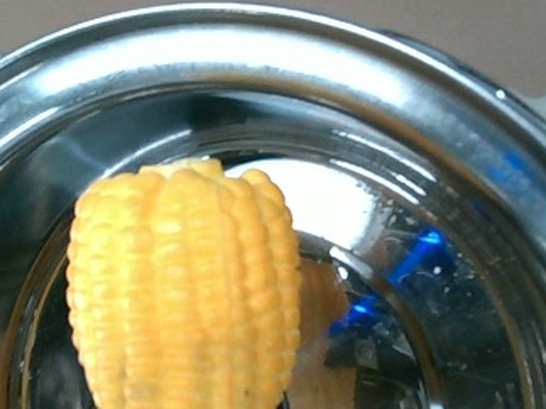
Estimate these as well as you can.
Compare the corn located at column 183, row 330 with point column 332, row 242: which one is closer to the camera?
The corn located at column 183, row 330
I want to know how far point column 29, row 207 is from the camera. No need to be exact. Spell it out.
Two hundred two millimetres
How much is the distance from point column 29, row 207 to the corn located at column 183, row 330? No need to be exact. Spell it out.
Ninety-nine millimetres
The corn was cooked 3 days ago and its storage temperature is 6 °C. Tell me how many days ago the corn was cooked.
3 days
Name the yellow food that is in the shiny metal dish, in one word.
corn
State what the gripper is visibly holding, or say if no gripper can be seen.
no gripper visible
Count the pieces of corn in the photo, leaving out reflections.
one
